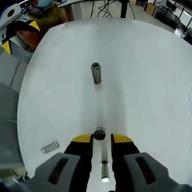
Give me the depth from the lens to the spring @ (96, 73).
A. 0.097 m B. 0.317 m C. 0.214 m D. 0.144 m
D.
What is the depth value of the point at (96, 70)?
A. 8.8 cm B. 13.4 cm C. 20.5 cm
B.
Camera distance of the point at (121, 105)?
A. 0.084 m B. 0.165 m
B.
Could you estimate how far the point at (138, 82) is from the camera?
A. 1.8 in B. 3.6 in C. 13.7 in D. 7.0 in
D.
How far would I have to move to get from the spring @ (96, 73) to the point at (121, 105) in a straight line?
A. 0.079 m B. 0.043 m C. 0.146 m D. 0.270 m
A.
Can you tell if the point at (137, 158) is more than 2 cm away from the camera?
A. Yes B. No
A.
